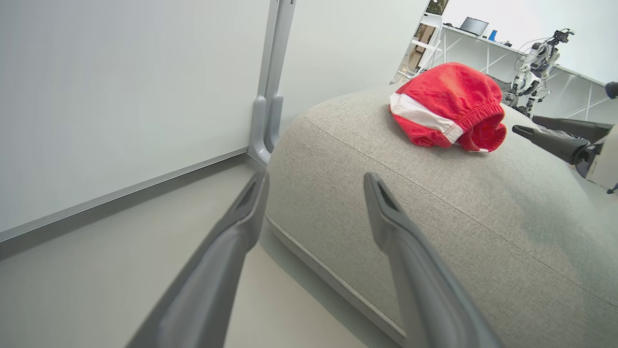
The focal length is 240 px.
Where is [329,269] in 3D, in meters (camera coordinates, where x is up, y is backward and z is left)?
(-0.181, -0.408, -0.035)

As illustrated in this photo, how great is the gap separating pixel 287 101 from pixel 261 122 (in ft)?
0.42

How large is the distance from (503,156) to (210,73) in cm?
56.6

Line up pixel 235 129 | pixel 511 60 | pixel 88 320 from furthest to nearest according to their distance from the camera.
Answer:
pixel 511 60 > pixel 235 129 > pixel 88 320

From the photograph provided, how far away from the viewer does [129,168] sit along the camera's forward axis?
45.9cm

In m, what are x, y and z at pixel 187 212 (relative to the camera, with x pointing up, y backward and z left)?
(-0.110, -0.554, 0.288)

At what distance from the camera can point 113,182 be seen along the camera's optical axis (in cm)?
44.8

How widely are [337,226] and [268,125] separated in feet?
1.48

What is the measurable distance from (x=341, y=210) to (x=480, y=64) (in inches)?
160.40

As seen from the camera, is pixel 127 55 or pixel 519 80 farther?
pixel 519 80

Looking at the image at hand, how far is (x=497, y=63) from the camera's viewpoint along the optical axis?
3184mm

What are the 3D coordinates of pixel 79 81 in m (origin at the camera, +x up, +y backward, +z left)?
(0.123, -0.327, 0.336)

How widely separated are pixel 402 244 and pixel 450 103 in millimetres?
314

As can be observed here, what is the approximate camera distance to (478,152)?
1.199 ft

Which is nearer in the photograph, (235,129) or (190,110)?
(190,110)

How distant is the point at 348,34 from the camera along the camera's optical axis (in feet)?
2.59

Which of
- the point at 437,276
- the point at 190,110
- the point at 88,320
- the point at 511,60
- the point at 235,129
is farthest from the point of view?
the point at 511,60

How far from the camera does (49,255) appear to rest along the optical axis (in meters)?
0.40

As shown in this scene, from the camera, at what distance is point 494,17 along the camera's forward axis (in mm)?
3116

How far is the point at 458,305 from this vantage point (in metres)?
0.06

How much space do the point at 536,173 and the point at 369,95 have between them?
313 mm

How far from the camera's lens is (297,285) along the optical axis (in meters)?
0.49

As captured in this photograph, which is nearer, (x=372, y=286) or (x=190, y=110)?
(x=372, y=286)
